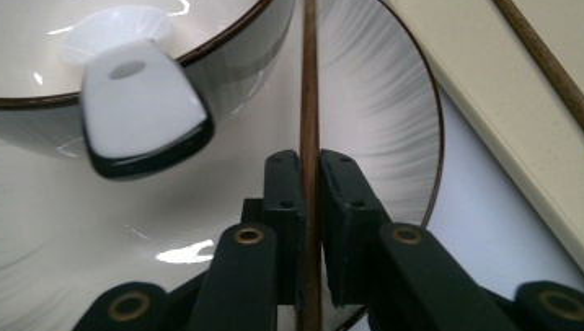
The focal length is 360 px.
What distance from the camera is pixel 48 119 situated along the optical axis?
0.071 metres

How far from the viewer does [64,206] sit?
0.127 metres

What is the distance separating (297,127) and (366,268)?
7.8 centimetres

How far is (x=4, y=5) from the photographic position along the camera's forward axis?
0.360 ft

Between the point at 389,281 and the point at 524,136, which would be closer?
the point at 389,281

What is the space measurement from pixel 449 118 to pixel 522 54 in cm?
5.3

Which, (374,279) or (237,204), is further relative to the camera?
(237,204)

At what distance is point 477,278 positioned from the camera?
0.127m

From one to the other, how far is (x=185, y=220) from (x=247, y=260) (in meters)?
0.071

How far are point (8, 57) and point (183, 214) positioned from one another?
0.255 feet

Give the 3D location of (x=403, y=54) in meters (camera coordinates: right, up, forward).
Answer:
(0.042, 0.042, 0.136)

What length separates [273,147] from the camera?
140 mm

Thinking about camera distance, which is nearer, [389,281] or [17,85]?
[389,281]

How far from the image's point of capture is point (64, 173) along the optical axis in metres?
0.133

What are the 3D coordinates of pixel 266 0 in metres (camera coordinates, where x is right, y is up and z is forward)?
(-0.006, 0.038, 0.081)

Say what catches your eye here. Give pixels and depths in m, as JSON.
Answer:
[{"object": "plate", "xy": [382, 103], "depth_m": 0.140}, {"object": "bowl", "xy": [252, 54], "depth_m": 0.088}, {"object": "white spoon", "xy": [139, 106], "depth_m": 0.050}]

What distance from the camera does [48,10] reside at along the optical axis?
0.121m

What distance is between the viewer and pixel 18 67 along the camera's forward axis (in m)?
0.112
